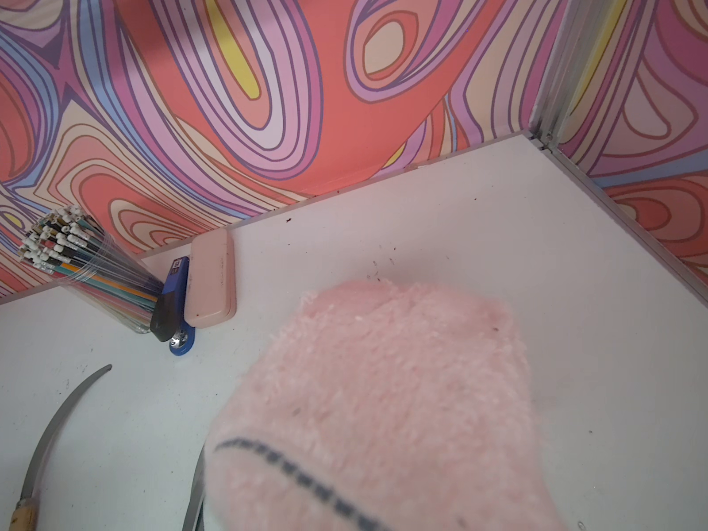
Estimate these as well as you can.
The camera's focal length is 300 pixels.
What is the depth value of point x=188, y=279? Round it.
~44 cm

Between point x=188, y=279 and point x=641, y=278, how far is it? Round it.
~59 cm

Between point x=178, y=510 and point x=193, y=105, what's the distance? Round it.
~48 cm

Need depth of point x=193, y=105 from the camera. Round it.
~41 cm

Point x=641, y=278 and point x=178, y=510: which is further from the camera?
Point x=641, y=278

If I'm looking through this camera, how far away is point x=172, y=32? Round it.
~35 cm

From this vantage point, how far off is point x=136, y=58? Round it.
~35 cm

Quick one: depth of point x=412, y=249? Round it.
~45 cm

